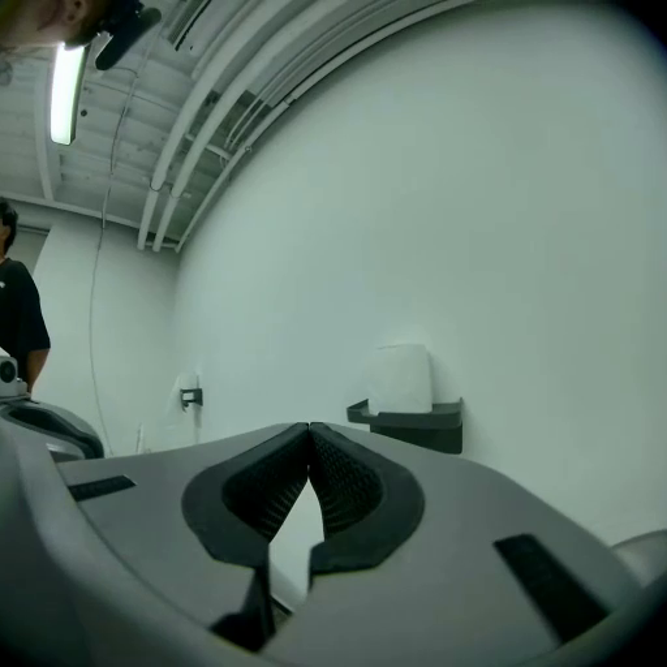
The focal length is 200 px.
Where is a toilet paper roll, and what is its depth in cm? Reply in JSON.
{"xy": [399, 381], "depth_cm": 26.3}
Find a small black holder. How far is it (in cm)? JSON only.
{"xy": [447, 434], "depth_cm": 26.5}
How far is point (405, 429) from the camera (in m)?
0.312
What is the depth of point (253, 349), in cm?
67.6
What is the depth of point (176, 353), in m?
1.508
